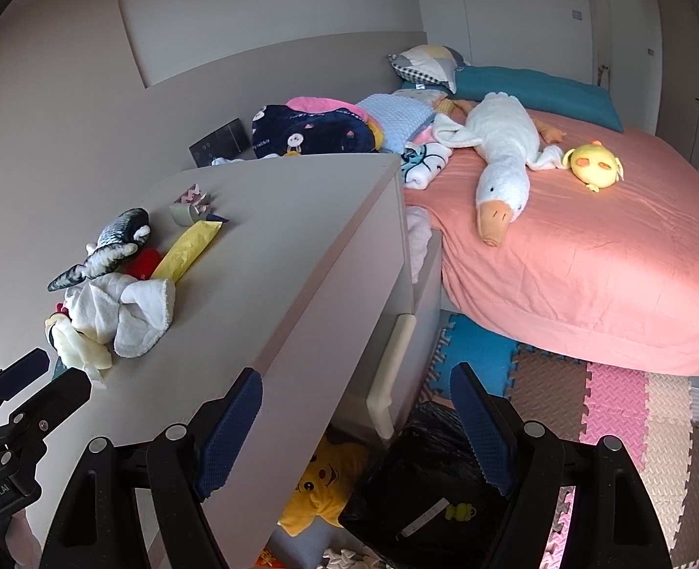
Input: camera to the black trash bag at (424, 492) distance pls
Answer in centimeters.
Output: 62.4 cm
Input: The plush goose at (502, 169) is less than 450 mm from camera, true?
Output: No
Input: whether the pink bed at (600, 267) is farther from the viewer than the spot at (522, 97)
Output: No
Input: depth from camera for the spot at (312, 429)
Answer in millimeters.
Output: 273 mm
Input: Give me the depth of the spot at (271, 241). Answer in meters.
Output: 0.270 m
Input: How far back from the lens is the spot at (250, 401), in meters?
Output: 0.101 m
